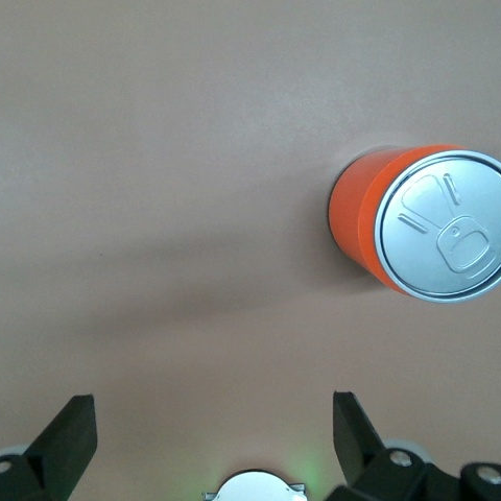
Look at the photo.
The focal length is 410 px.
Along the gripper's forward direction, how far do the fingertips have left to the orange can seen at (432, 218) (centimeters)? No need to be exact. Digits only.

26

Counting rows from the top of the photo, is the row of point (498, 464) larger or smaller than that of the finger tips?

larger

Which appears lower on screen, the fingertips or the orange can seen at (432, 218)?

the fingertips

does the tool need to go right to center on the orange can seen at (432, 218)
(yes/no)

yes

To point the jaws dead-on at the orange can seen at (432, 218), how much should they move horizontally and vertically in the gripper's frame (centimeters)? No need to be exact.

right: 21 and up: 6

